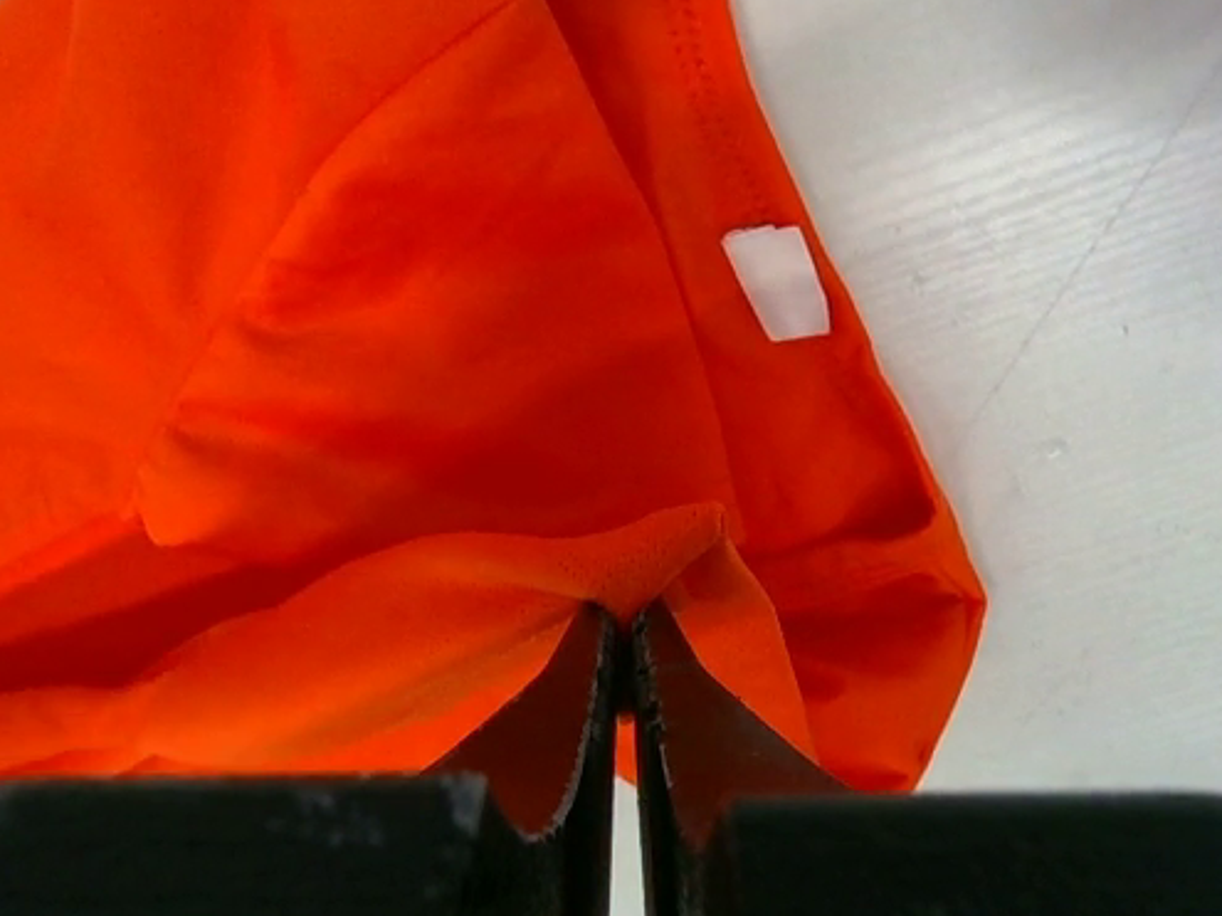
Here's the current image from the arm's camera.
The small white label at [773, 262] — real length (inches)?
1.1 in
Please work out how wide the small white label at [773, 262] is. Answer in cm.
1.6 cm
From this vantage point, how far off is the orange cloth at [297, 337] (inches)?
9.4 in
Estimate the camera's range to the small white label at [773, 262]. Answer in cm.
21.6 cm
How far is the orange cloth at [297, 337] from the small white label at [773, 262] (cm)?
11.7 cm
